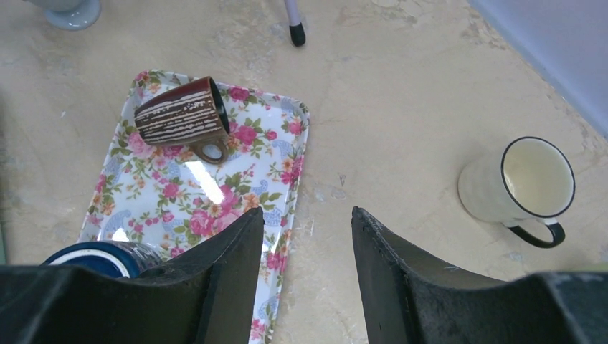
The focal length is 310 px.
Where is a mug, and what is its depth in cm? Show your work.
Location: (182, 117)
Edges: (147, 144), (227, 114)
Apparent span = sqrt((227 - 147)**2 + (144 - 114)**2) = 85 px
True span ~ 9.1 cm
Depth = focal length * true span / apparent span = 310 * 9.1 / 85 = 33.2 cm
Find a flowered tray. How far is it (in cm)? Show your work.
Location: (170, 198)
Edges: (97, 183), (291, 224)
Apparent span = sqrt((291 - 97)**2 + (224 - 183)**2) = 198 px
True span ~ 21.3 cm
Depth = focal length * true span / apparent span = 310 * 21.3 / 198 = 33.3 cm
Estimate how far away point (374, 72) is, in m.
0.430
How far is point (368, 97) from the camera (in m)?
0.419
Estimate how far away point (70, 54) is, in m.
0.375
